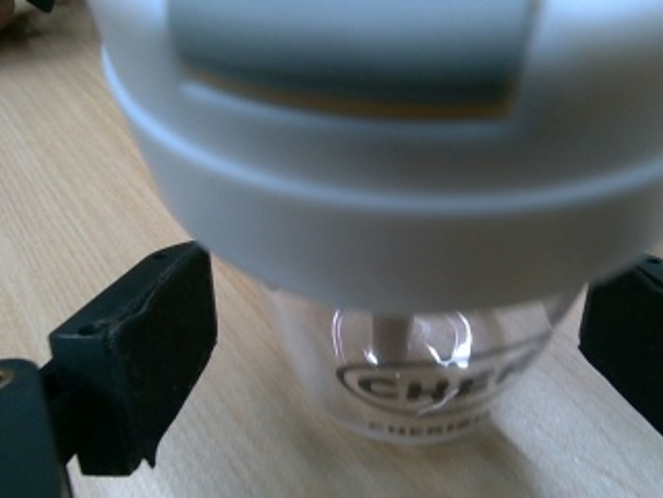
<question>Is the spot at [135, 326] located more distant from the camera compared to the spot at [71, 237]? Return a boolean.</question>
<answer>False</answer>
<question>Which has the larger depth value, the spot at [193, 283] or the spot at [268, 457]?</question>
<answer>spot at [268, 457]</answer>
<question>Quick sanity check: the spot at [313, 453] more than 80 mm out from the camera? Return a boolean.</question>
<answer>True</answer>
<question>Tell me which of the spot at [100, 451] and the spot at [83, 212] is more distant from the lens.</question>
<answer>spot at [83, 212]</answer>
